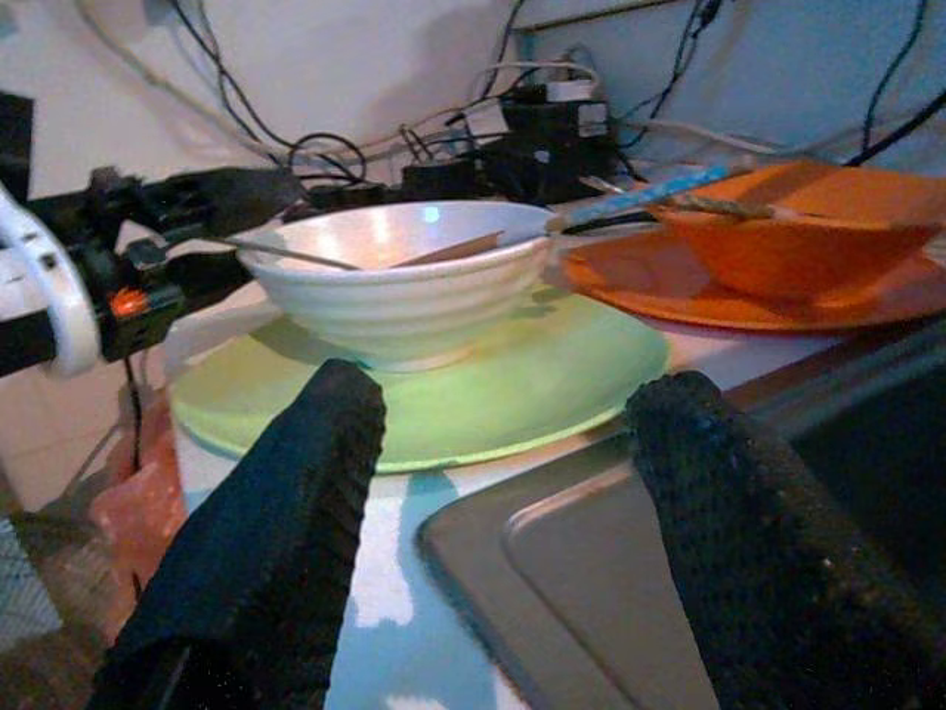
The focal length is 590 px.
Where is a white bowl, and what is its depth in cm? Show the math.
Position in the image: (405, 318)
Edge pixels: (268, 293), (535, 281)
Span in pixels = √((535 − 268)² + (293 − 281)²) = 267 px
True span ≈ 11.9 cm
Distance = focal length × true span / span in pixels = 590 × 11.9 / 267 = 26.3 cm
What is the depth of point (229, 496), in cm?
6.7
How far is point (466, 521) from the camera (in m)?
0.198
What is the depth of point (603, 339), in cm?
30.3
